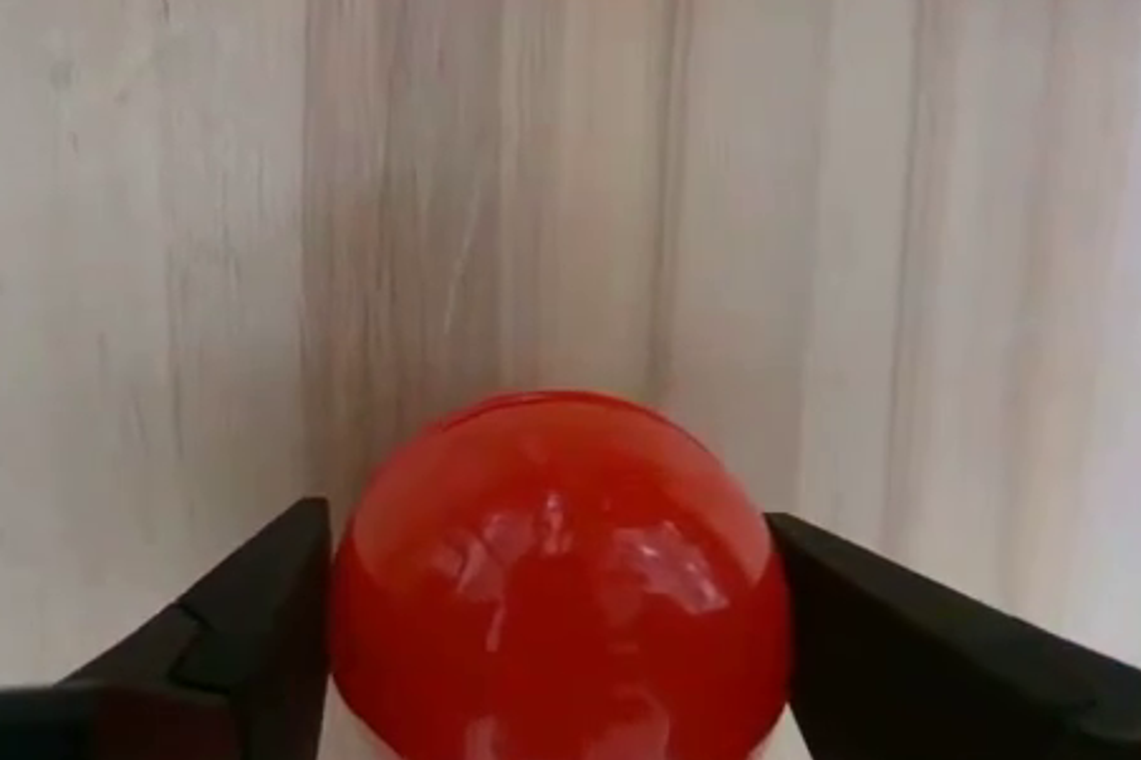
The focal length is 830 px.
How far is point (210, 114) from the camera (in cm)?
11.5
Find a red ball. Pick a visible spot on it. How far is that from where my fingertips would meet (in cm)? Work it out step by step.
Where the fingertips would meet: pixel (557, 550), depth ≈ 10.9 cm
Red ball: pixel (564, 607), depth ≈ 7.9 cm
Forward = object depth - fingertip depth = 7.9 - 10.9 = -3.0 cm
Right of the fingertips ≈ -0.2 cm
Down from the fingertips ≈ 0.0 cm
Total distance = √(forward² + right² + down²) = √((-3.0)² + (-0.2)² + 0.0²) = 3.0 cm
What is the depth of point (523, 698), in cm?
7.8
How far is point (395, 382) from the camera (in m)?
0.12
